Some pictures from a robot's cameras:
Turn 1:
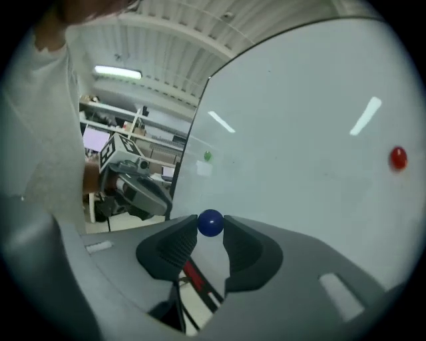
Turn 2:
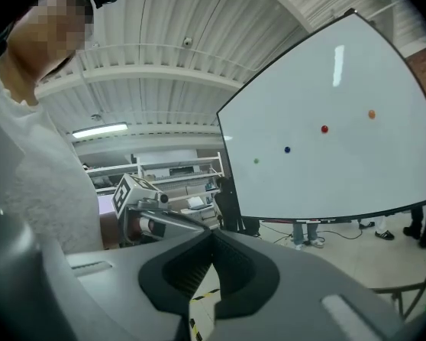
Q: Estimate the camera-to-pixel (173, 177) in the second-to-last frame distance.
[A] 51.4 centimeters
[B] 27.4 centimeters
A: A
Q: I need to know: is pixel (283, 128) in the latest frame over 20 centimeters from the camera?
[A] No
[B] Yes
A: B
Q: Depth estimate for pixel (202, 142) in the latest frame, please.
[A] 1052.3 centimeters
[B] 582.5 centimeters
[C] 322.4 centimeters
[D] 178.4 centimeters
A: C
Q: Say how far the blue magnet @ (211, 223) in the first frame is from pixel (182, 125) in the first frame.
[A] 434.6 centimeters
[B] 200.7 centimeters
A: A
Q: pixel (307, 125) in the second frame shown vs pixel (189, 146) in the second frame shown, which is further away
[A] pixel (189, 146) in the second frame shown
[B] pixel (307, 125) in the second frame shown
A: A
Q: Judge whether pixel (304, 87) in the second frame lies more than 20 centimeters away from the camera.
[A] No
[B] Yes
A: B
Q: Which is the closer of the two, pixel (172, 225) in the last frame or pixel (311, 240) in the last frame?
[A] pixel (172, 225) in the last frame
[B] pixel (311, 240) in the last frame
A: A
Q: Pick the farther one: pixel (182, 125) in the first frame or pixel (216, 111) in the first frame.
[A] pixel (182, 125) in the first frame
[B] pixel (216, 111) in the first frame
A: A
